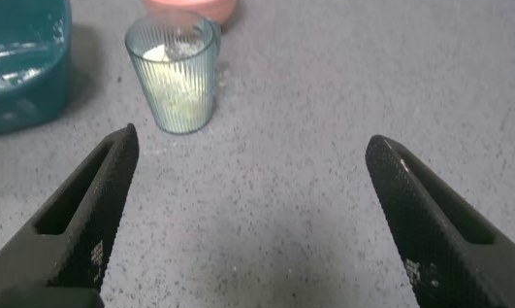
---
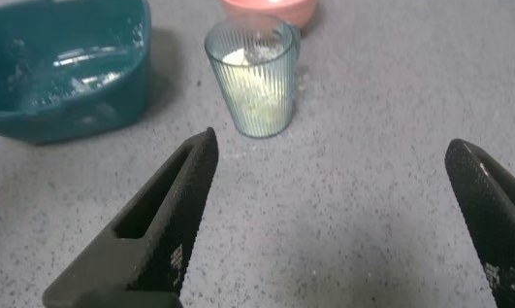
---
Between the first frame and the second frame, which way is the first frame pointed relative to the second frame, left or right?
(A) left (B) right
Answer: B
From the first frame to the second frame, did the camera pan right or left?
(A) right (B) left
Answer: B
